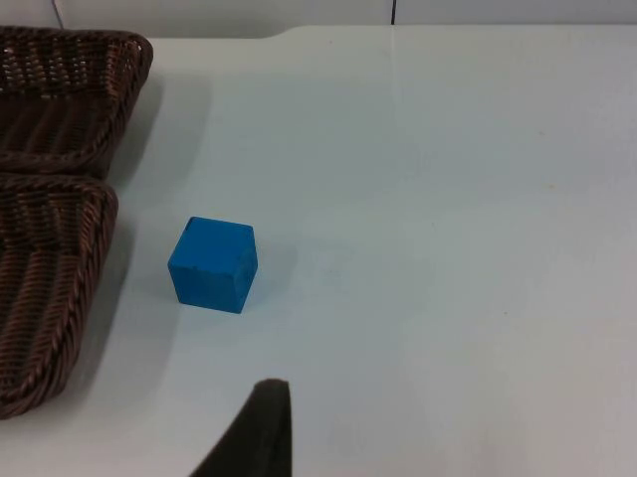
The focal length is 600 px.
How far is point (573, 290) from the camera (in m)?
0.48
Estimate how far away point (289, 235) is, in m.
0.52
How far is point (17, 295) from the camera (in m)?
0.46
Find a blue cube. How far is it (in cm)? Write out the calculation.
Pixel: (212, 264)
Endpoints: (205, 307), (220, 221)
Apparent size = sqrt((220 - 205)**2 + (307 - 221)**2) = 87 px
True size ~ 6.7 cm
Distance from the camera = focal length * true size / apparent size = 600 * 6.7 / 87 = 46.2 cm
